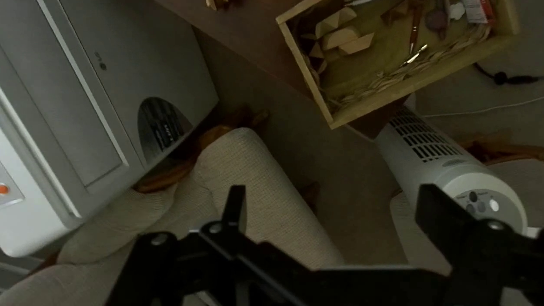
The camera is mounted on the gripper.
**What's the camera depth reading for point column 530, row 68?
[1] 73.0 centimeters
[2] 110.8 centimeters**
2

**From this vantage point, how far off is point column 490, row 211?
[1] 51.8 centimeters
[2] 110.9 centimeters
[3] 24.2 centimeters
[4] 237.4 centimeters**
1

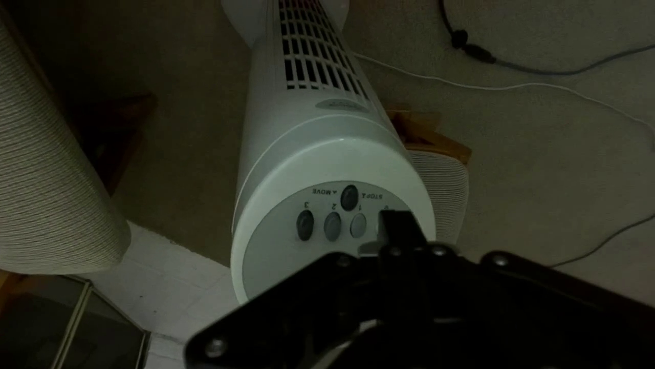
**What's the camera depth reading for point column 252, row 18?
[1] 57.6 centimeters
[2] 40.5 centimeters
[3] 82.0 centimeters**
3

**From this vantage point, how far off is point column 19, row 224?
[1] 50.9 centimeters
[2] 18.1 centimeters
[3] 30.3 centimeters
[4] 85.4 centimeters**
1

